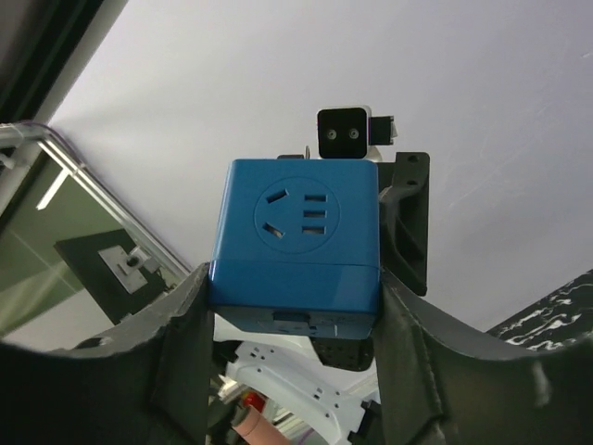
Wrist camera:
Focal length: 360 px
| lens-to-point (x=434, y=355) distance | 7.1 centimetres |
| point (x=545, y=196) z-depth | 63.5 centimetres |
| the adapter at (x=295, y=245) depth | 12.4 centimetres |
| point-to-point distance point (x=65, y=77)–the adapter at (x=295, y=245) | 246.7 centimetres |
| point (x=538, y=143) depth estimate | 61.0 centimetres |
| point (x=123, y=298) vs point (x=65, y=77) closest | Point (x=123, y=298) |
